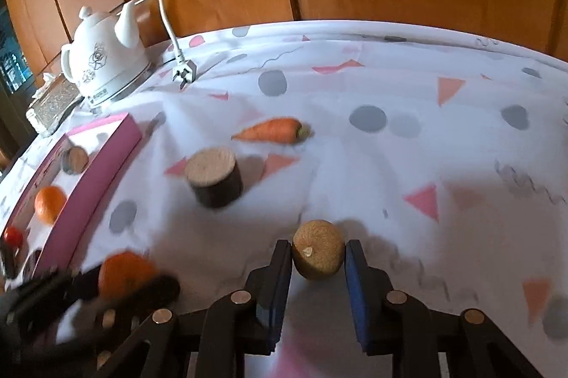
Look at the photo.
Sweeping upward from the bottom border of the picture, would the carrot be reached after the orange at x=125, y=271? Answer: Yes
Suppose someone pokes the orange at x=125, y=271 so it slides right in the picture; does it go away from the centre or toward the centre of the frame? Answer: Toward the centre
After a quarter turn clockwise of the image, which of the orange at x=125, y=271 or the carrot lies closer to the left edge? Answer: The orange
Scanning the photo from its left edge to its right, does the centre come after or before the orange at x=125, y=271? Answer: After
